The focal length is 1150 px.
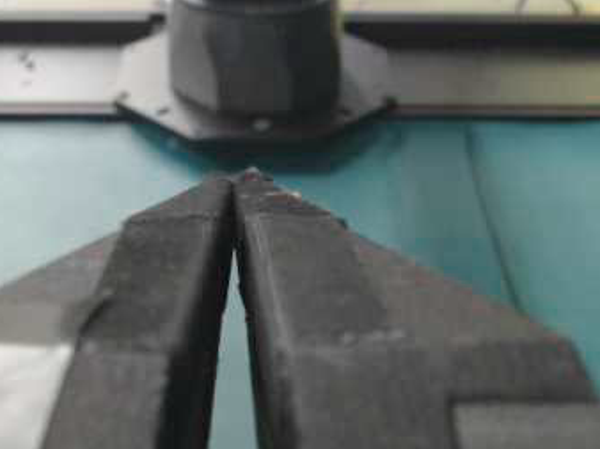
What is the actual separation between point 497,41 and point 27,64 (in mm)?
363

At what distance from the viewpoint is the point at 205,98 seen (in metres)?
0.73

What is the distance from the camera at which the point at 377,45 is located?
0.90 m

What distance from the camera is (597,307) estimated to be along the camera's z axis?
2.070 feet

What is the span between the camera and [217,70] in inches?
28.13

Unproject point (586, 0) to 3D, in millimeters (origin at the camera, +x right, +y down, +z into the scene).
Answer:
(257, -201, 1036)

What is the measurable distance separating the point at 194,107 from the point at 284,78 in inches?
2.91

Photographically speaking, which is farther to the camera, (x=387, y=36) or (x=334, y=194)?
(x=387, y=36)

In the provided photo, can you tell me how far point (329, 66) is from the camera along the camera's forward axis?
2.415 ft

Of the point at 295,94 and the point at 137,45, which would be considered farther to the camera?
the point at 137,45

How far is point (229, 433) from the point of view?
1.799ft

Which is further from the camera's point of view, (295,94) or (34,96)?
(34,96)

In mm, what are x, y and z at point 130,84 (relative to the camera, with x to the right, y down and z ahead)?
(-116, -96, 785)

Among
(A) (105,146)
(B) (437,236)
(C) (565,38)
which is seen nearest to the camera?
(B) (437,236)

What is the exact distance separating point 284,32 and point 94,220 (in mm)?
162

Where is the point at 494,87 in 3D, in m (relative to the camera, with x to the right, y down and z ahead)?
(0.141, -0.099, 0.838)

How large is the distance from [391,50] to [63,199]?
11.89 inches

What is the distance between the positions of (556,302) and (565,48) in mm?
321

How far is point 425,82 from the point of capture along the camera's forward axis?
0.85m

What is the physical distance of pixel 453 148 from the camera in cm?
77.4

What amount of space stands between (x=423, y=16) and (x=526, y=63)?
0.09 m

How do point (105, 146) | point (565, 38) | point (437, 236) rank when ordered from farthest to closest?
point (565, 38)
point (105, 146)
point (437, 236)

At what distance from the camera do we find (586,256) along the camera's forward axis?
0.67m
